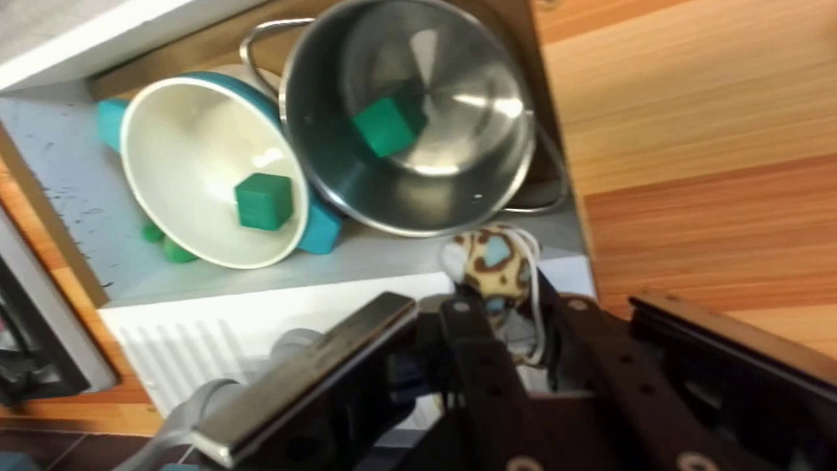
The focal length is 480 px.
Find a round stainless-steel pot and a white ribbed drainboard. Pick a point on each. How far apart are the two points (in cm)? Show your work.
Round stainless-steel pot: pixel (458, 58), depth ≈ 26.2 cm
White ribbed drainboard: pixel (184, 346), depth ≈ 32.2 cm
Gap in the image plane ≈ 24.8 cm
Depth gap = 32.2 - 26.2 = 6.0 cm
Straight-line distance = √(gap in the image plane² + depth gap²) = √(24.8² + 6.0²) = 25.5 cm
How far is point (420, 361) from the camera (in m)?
0.123
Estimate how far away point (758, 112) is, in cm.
16.2
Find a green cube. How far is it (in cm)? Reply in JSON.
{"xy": [386, 127], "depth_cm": 27.4}
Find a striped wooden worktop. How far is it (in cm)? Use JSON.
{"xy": [693, 131], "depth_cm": 17.1}
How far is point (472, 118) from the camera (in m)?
0.275
